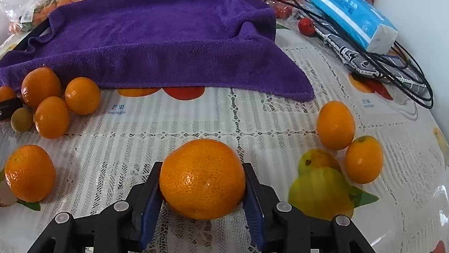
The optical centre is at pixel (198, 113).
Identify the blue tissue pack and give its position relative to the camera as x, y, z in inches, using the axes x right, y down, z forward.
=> 8.8, -6.5, 8.7
